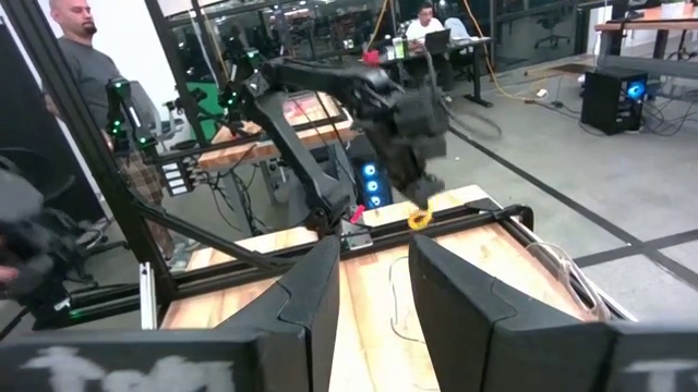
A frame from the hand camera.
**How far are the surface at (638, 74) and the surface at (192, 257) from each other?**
It comes to 143.1 in.

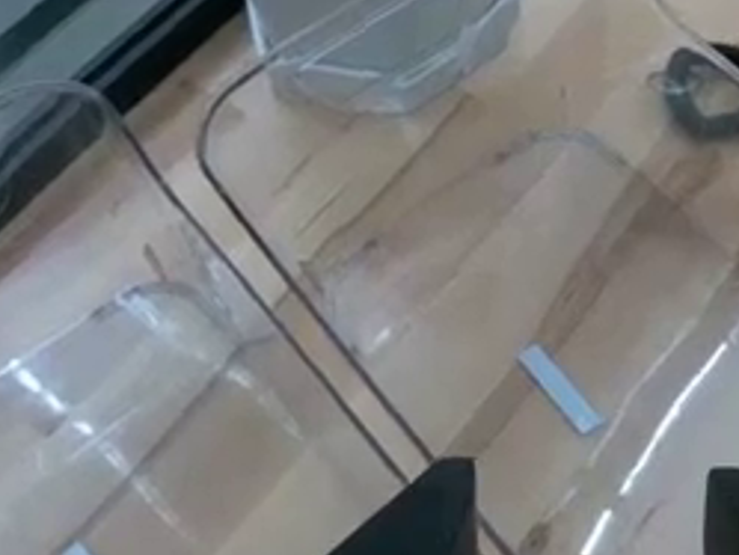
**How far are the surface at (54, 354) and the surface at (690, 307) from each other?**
It comes to 10.2 in.

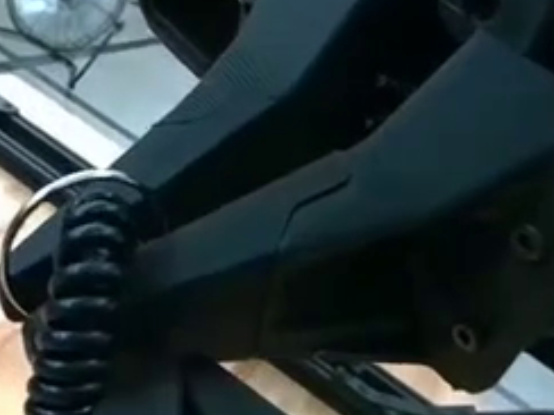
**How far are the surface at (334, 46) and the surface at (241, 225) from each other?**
It comes to 1.4 in.

